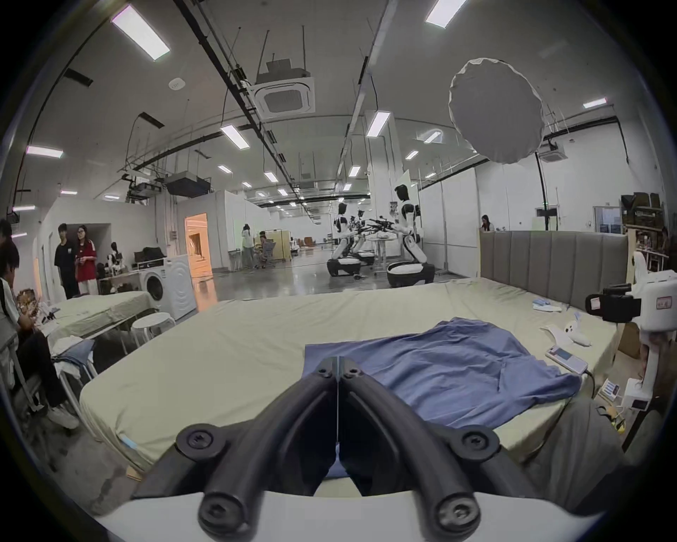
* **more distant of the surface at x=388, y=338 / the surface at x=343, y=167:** the surface at x=343, y=167
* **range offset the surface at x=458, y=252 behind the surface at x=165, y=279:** 1.20 m
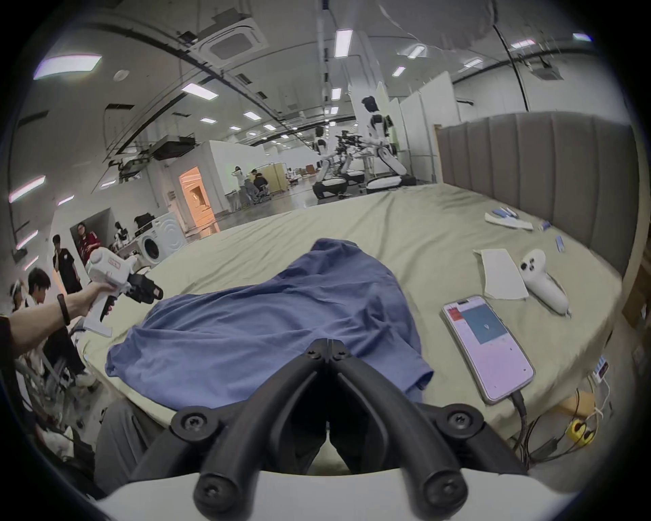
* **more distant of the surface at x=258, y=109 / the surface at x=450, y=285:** the surface at x=258, y=109
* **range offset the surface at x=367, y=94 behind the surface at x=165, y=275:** 3.71 m
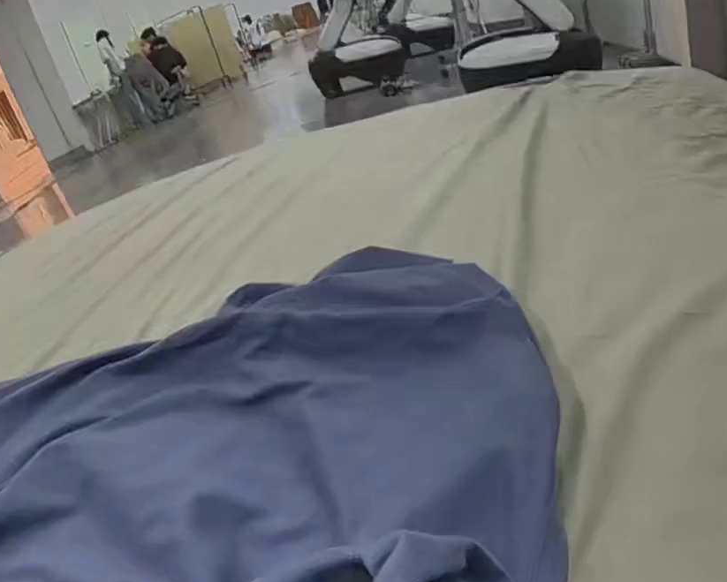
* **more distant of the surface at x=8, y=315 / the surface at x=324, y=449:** the surface at x=8, y=315
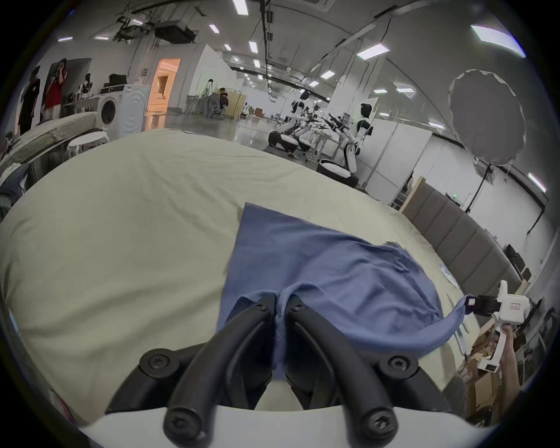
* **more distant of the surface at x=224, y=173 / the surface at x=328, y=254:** the surface at x=224, y=173
